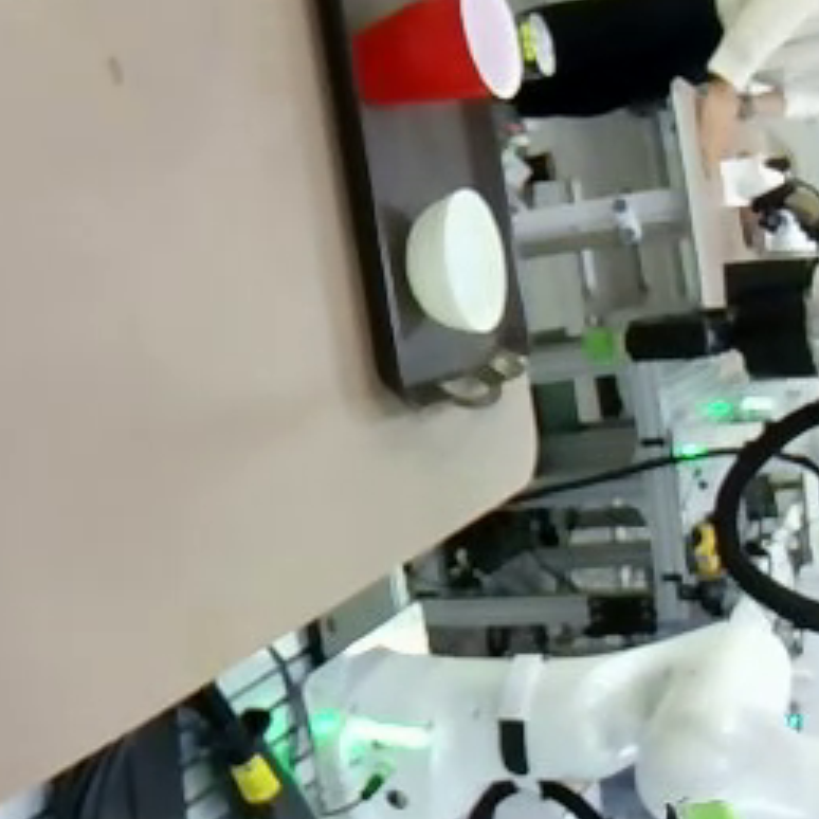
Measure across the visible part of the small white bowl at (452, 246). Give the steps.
True size ≈ 10.6 cm
Edge pixels: (457, 192), (457, 328)
Size in pixels = 328 - 192 = 136 px
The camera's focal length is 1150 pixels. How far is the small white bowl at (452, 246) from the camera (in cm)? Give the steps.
Depth = focal length × true size / size in pixels = 1150 × 10.6 / 136 = 89.6 cm
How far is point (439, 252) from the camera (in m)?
0.861
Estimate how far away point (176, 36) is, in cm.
67.9
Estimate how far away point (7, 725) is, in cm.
51.8
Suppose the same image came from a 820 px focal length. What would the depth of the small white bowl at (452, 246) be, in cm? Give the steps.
Depth = focal length × true size / size in pixels = 820 × 10.6 / 136 = 63.9 cm
